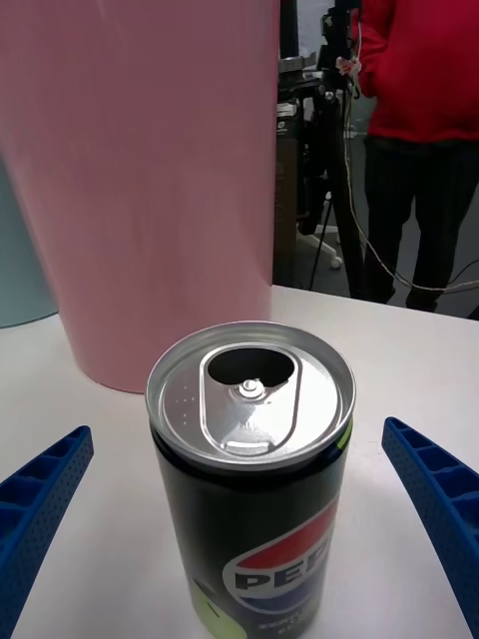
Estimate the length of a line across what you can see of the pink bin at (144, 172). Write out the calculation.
Real size ≈ 13.3 cm
Opposite edges: (19, 195), (272, 195)
Size in pixels = 272 − 19 = 253 px
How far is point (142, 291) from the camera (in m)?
0.201
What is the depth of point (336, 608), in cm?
14.3
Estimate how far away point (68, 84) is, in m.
0.149
